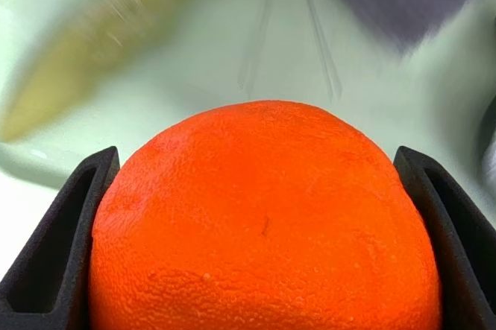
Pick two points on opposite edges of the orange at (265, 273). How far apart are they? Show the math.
Real size ≈ 6.1 cm
Opposite edges: (90, 273), (436, 273)
Size in pixels = 436 − 90 = 346 px
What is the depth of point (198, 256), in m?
0.079
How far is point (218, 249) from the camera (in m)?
0.079
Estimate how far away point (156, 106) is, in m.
0.221
